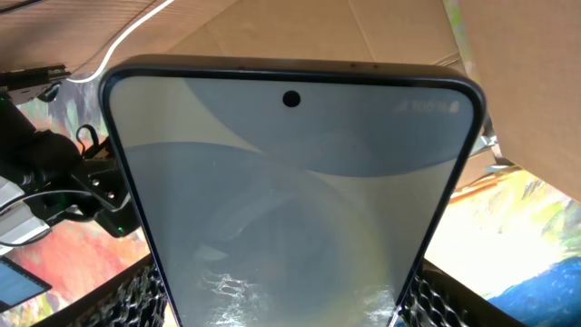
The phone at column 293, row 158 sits 1.8 in from the gripper's fingertips.
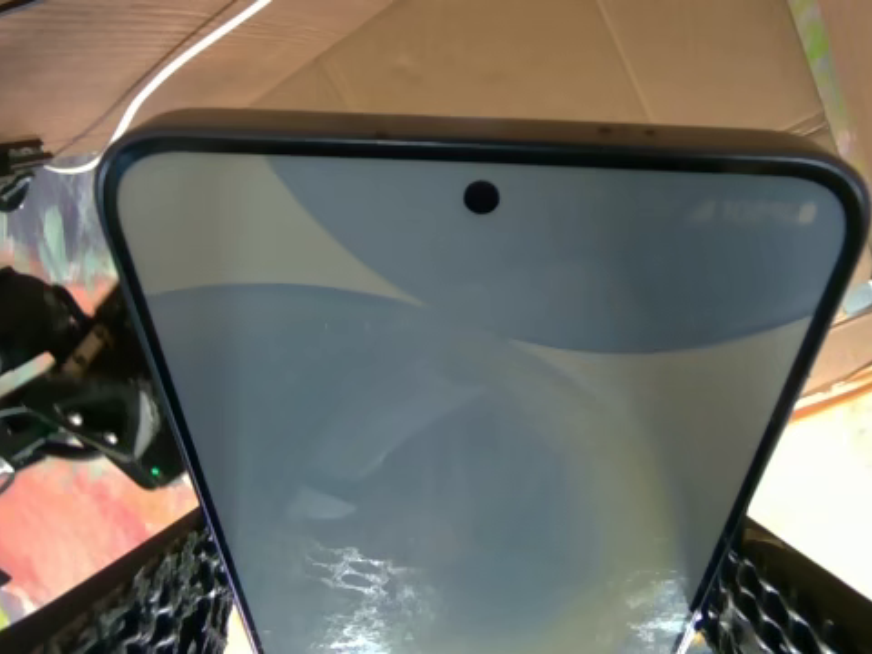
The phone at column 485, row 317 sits 1.8 in from the gripper's fingertips.
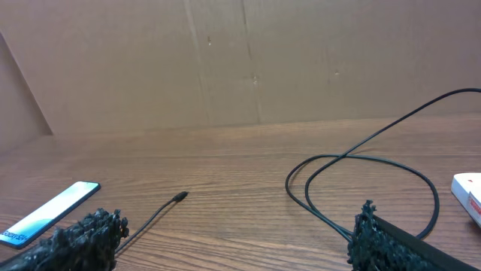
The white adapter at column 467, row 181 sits 14.3 in from the gripper's fingertips.
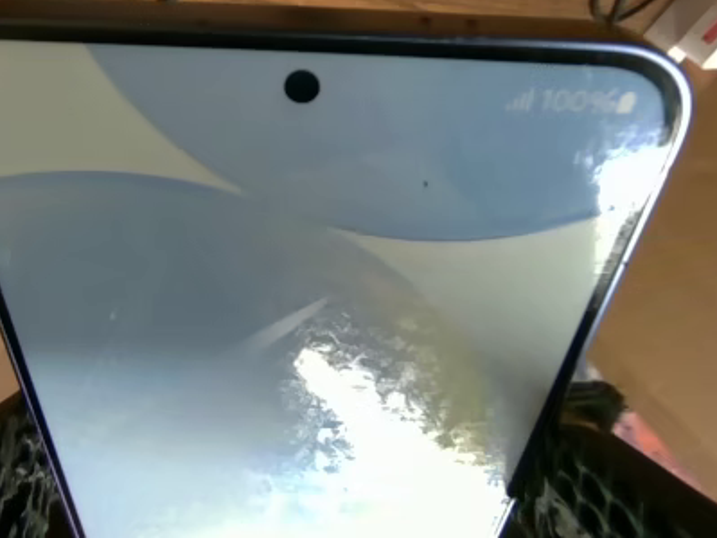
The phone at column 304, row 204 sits 1.8 in from the gripper's fingertips.
